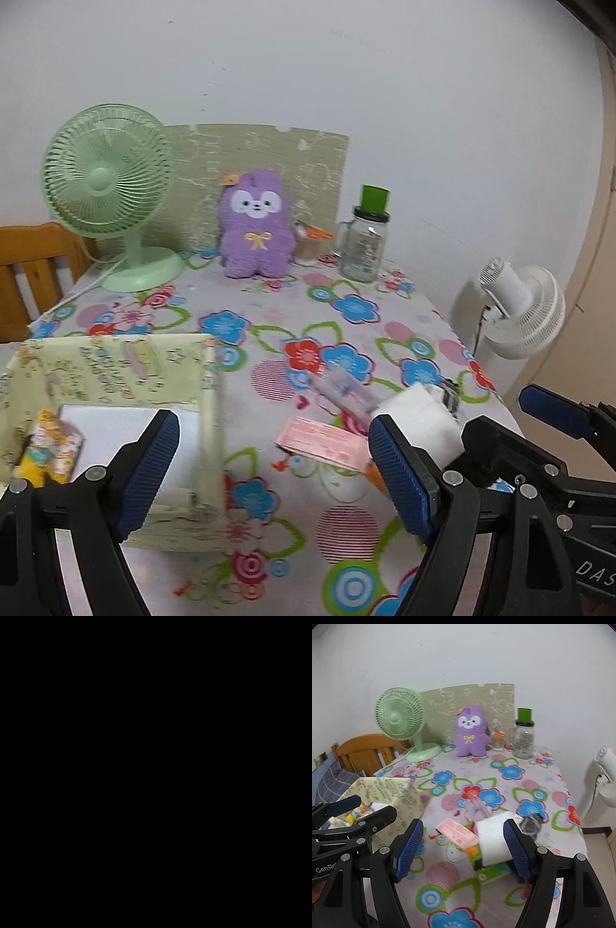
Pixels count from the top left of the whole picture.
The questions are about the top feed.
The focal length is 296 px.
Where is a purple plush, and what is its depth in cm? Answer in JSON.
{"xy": [256, 226], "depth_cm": 49.9}
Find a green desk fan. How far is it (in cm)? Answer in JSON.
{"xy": [110, 191], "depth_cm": 33.3}
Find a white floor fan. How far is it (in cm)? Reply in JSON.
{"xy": [523, 307], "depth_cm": 56.4}
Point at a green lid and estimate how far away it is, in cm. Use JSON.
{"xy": [374, 201], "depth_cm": 46.9}
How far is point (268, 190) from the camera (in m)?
0.516
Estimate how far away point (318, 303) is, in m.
0.484
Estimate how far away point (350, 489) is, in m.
0.234
